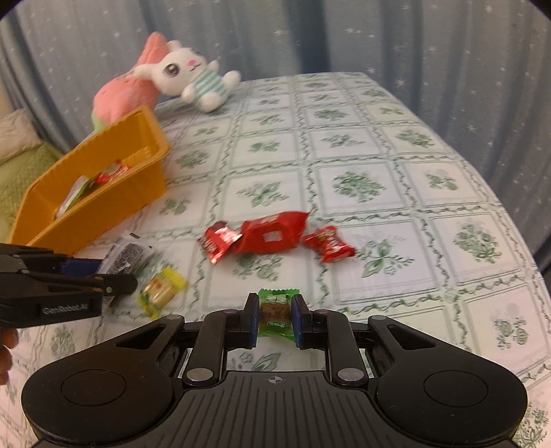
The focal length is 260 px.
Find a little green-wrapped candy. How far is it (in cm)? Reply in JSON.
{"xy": [274, 312], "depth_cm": 12.9}
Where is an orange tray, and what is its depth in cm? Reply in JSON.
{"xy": [100, 203], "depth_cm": 23.2}
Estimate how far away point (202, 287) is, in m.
0.203
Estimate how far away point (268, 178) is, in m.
0.278
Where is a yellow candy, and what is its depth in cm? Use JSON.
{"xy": [162, 289], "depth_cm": 19.6}
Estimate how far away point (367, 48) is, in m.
0.497
